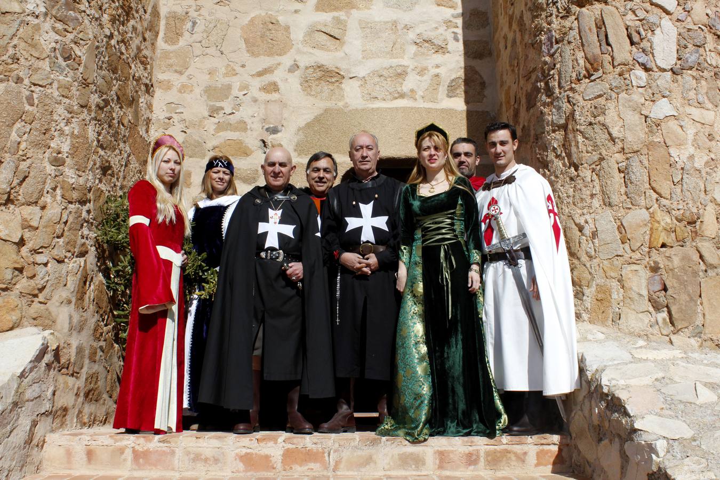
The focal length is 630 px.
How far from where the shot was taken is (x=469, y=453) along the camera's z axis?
10.1 feet

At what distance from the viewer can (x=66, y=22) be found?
362cm

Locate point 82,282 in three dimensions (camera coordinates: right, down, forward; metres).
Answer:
(-1.57, 0.24, 3.56)

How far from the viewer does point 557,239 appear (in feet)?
11.0

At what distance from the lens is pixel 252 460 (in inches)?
121

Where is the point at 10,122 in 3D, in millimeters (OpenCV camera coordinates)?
(-1824, -614, 3281)

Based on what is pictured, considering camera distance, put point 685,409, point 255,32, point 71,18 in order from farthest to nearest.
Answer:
point 255,32, point 71,18, point 685,409

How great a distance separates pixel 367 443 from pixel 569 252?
63.7 inches

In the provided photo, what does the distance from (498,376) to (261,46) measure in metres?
3.39

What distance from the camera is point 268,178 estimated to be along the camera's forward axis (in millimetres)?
3674

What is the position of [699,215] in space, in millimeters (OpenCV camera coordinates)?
(1824, -130, 3375)

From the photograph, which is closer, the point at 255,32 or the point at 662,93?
the point at 662,93

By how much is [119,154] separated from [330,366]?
84.4 inches

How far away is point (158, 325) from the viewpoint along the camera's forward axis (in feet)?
11.2

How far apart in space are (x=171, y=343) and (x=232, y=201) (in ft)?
3.54

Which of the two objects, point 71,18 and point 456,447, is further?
point 71,18

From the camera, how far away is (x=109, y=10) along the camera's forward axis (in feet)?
13.7

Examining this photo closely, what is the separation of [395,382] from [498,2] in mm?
3411

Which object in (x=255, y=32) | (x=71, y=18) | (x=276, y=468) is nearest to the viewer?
(x=276, y=468)

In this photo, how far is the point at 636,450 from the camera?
2469mm

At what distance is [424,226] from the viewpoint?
347 centimetres

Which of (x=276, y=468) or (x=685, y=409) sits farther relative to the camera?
(x=276, y=468)

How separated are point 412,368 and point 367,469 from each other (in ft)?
1.79
